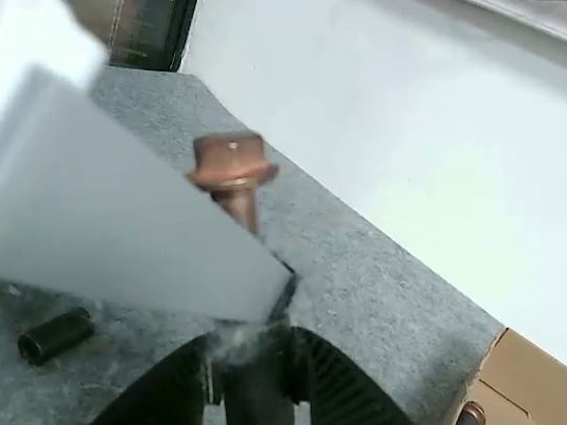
Give your best guess for how wide the spare sleeve located at (56, 334) is. Use mm.
approximately 19mm

Distance from camera: which is greater, the spare sleeve located at (56, 334) or the dark sleeve located at (256, 407)?
the spare sleeve

